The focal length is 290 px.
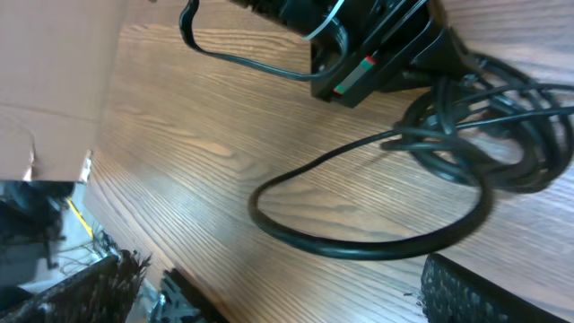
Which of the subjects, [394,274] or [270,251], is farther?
[270,251]

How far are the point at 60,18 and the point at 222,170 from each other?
0.51 meters

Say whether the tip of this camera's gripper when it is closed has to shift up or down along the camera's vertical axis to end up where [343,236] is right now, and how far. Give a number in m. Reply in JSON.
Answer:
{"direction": "down", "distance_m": 0.041}

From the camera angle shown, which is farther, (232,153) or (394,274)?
(232,153)

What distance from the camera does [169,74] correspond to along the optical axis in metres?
0.51

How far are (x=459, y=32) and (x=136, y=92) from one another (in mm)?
555

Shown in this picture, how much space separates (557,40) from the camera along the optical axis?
20.4 centimetres

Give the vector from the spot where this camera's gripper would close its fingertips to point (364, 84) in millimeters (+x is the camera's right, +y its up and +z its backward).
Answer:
(47, 79, -75)

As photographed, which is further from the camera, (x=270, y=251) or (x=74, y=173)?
(x=74, y=173)

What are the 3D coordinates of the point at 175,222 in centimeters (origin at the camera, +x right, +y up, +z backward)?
(-17.3, -9.8, -46.0)

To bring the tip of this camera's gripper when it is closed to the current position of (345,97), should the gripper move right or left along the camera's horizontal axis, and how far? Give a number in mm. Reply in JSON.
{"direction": "right", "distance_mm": 38}

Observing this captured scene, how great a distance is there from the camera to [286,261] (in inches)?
12.84

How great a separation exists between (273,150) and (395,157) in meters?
0.14

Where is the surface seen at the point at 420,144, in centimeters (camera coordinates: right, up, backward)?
(7.1, 0.8, -15.3)

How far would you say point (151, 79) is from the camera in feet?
1.79

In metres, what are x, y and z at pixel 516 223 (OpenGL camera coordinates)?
(0.168, -0.046, -0.208)

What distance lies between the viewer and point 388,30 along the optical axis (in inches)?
5.59

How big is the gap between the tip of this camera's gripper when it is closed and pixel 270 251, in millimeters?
257

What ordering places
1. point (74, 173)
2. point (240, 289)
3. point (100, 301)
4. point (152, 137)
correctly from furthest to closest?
point (74, 173)
point (152, 137)
point (240, 289)
point (100, 301)

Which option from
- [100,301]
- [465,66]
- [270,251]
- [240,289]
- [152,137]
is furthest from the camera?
[152,137]

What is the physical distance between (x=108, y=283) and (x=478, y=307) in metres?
0.09

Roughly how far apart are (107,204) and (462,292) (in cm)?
68.7

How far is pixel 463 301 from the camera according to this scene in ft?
0.25

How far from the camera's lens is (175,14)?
0.52 metres

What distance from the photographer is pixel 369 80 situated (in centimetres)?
16.6

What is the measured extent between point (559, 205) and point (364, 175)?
0.457 feet

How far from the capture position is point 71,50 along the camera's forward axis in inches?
24.01
